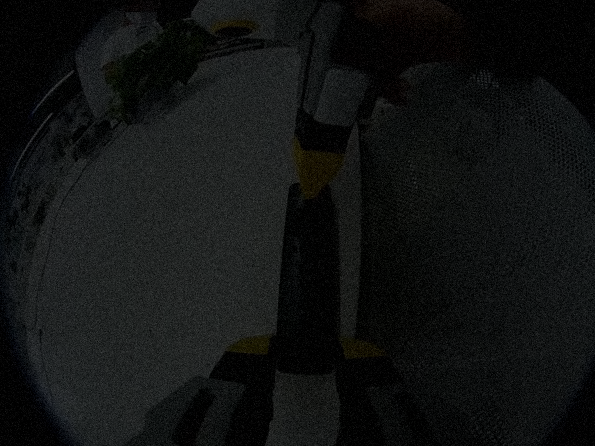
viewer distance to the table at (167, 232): 15.7 cm
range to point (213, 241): 15.3 cm
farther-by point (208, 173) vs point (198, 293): 6.0 cm
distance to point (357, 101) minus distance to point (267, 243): -8.0 cm
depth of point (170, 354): 10.7 cm
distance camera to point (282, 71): 40.2 cm
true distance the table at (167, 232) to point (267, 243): 10.5 cm
